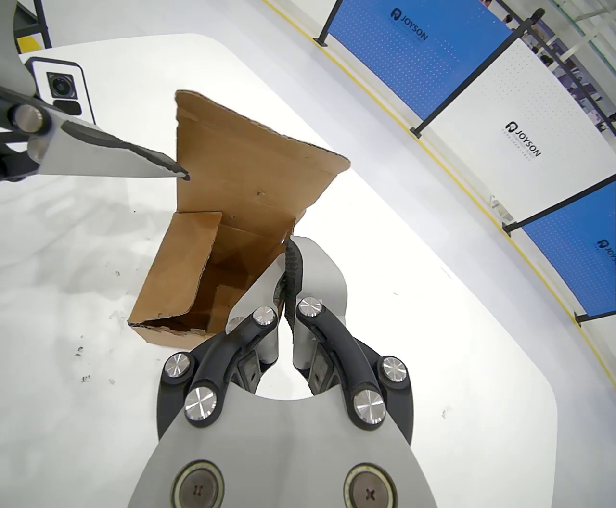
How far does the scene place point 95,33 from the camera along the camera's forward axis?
126.2cm

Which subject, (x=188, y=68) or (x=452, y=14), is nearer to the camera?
(x=188, y=68)

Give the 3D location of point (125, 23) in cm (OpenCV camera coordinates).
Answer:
(-108.7, -145.0, 139.2)

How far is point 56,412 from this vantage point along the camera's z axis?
0.489 ft

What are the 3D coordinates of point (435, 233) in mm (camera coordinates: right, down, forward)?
(1048, -79, 1655)

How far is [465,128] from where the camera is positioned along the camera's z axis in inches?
81.21

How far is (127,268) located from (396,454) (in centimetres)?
23.7

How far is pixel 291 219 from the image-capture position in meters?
0.17

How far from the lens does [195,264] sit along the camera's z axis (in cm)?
13.6

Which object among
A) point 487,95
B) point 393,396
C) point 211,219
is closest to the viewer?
point 393,396

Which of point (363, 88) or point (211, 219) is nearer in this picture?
point (211, 219)

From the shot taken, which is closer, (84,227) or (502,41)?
(84,227)

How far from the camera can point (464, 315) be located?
363 mm

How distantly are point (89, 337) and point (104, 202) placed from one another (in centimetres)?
12.6

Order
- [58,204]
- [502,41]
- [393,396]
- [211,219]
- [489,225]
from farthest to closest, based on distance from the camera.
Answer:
1. [489,225]
2. [502,41]
3. [58,204]
4. [211,219]
5. [393,396]

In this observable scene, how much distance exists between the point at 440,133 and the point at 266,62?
1.77 m

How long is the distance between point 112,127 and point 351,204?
326 mm

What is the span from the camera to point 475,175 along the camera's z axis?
2.22m

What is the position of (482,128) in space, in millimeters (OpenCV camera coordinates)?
(1759, -1071, 1976)

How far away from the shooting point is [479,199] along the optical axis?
227.4 cm

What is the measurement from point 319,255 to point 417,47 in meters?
2.80

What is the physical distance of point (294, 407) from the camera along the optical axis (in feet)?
0.19

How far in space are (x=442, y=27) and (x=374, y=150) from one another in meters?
1.25
